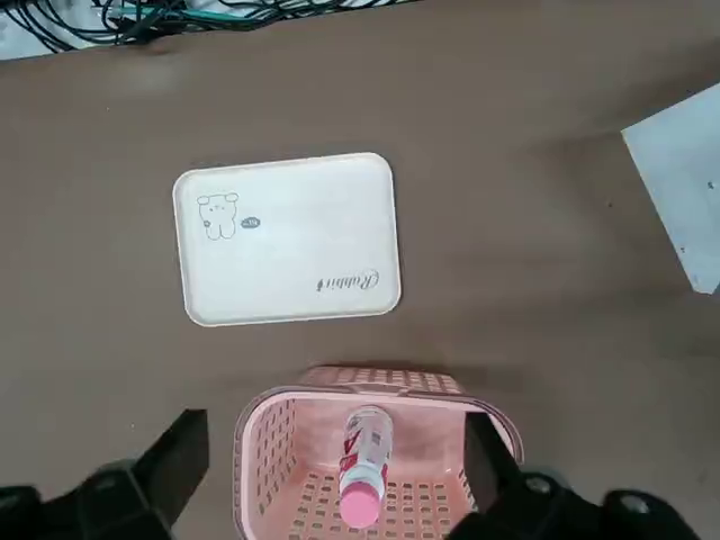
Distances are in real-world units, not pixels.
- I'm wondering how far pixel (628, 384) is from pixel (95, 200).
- ~0.80 m.
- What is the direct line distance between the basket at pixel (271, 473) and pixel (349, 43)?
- ~0.57 m.
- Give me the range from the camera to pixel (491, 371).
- ~0.61 m.
